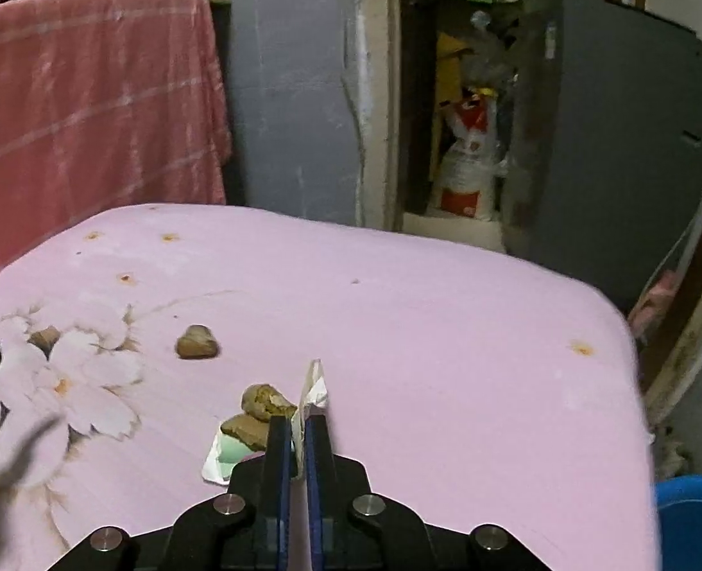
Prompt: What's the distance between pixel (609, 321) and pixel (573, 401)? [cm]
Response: Approximately 9.0 cm.

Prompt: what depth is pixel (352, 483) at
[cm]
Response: Approximately 8.1 cm.

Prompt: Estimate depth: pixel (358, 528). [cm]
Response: Approximately 6.5 cm.

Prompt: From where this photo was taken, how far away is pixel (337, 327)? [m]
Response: Approximately 0.197 m.

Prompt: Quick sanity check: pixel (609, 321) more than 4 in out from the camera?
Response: Yes.

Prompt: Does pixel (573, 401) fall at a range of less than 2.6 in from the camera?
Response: No.

